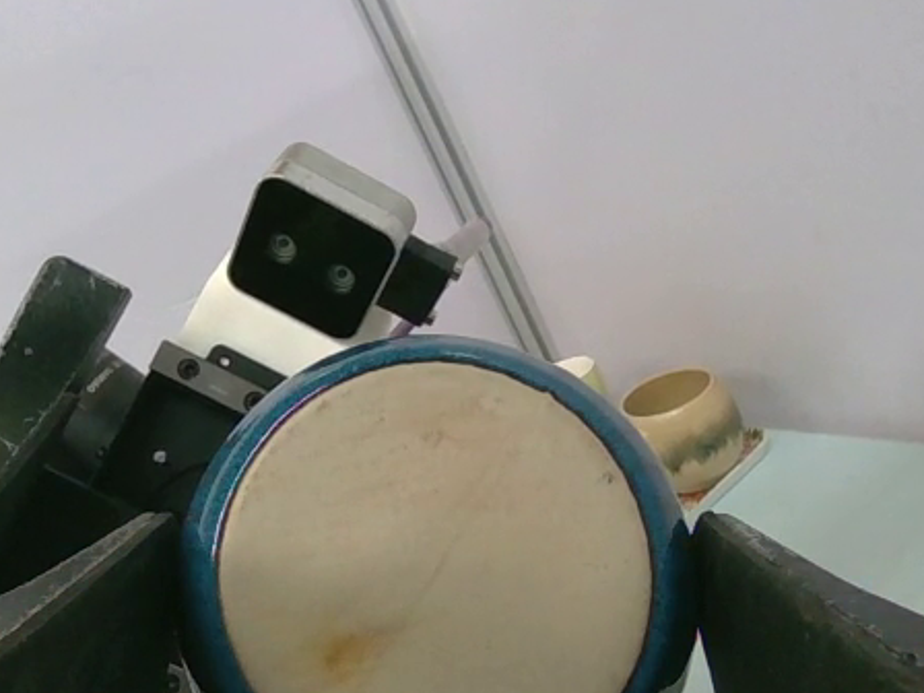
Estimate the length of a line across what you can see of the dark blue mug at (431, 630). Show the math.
True span ~ 7.1 cm
Endpoints: (182, 627), (693, 634)
Span in the image = sqrt((693 - 182)**2 + (634 - 627)**2) = 511 px
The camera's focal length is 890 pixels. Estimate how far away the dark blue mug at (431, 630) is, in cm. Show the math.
Distance = focal length * true span / span in the image = 890 * 7.1 / 511 = 12.4 cm
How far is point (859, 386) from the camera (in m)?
0.717
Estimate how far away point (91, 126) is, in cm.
81.7
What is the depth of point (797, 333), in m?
0.736
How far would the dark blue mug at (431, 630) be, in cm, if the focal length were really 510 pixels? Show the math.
Distance = focal length * true span / span in the image = 510 * 7.1 / 511 = 7.1 cm
